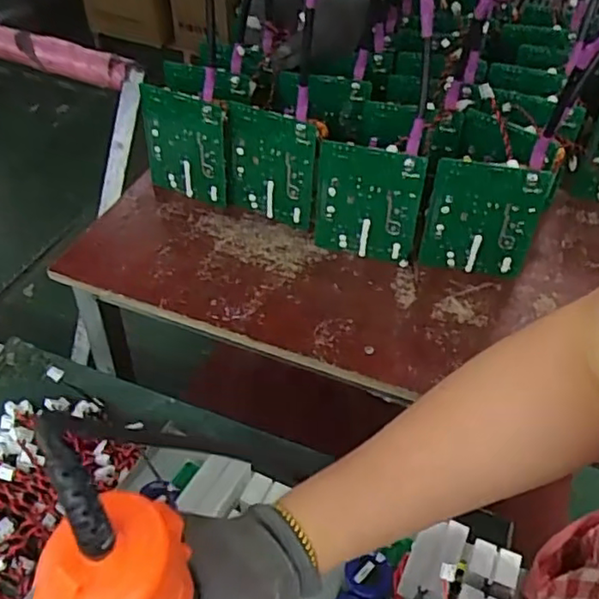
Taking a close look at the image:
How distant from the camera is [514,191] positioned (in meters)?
0.691

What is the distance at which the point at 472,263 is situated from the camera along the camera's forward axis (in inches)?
30.21

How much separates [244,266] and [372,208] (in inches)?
6.72

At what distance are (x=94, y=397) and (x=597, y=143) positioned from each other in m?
0.709

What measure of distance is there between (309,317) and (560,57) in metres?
0.545

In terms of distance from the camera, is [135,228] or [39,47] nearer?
[135,228]

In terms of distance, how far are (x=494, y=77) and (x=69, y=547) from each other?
0.821 metres

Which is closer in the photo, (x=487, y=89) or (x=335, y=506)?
(x=335, y=506)

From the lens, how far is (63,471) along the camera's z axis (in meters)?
0.186

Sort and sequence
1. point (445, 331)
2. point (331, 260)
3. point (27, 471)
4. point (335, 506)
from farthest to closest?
point (331, 260) > point (445, 331) > point (27, 471) > point (335, 506)

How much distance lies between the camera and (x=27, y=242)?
2.026 meters

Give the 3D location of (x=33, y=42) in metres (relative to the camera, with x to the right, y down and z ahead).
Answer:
(-0.421, -0.408, 0.992)

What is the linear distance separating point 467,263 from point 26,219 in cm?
170.9

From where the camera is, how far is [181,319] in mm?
713

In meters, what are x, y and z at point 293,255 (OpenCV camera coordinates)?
(-0.008, -0.056, 0.786)

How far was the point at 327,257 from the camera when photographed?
0.783 m

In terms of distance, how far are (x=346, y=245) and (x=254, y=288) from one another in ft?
0.430

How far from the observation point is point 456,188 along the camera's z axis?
0.697m

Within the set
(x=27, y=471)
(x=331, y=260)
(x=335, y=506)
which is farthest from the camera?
(x=331, y=260)

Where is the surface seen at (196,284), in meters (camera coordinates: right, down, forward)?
(-0.121, -0.018, 0.738)

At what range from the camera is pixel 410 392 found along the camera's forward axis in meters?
0.654

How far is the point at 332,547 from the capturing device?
0.317 m

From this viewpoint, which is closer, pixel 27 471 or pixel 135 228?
pixel 27 471
